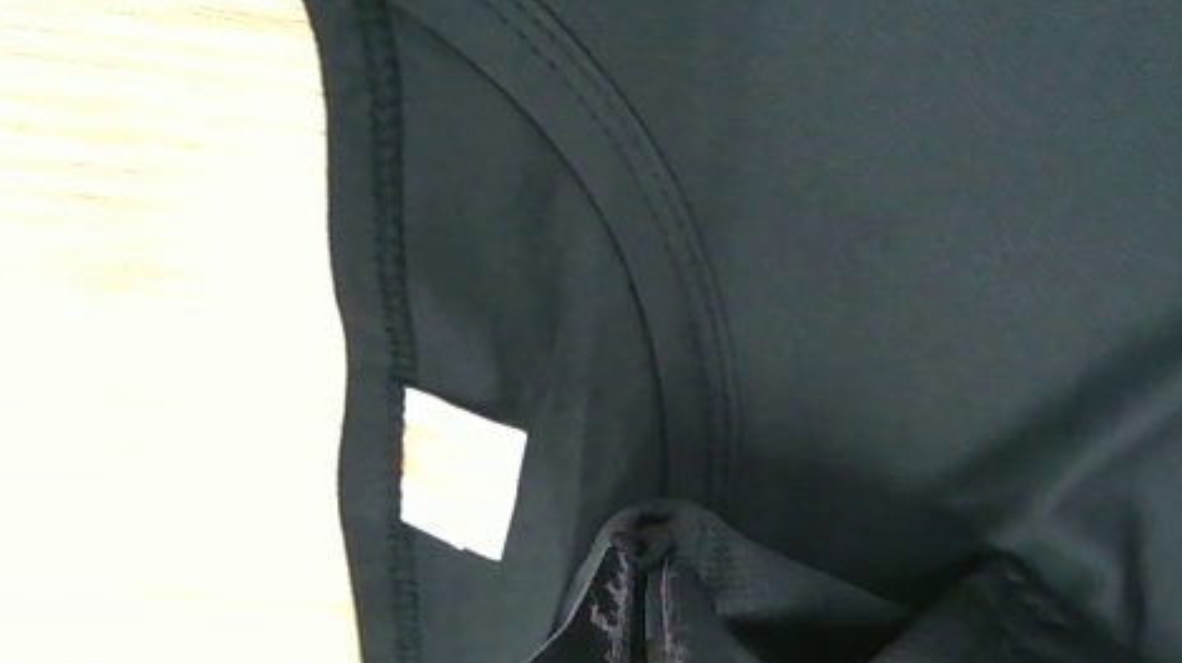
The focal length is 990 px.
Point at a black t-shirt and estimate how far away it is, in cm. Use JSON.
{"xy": [900, 210], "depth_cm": 17.8}
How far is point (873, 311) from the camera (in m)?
0.186
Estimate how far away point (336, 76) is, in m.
0.165
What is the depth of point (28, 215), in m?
0.174
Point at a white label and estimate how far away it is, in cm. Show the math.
Position in the image: (457, 457)
Endpoints: (401, 462), (516, 488)
Size in pixels = √((516 - 401)² + (488 - 462)²) = 118 px
Real size ≈ 2.4 cm
Distance from the camera = focal length × real size / size in pixels = 990 × 2.4 / 118 = 20.1 cm
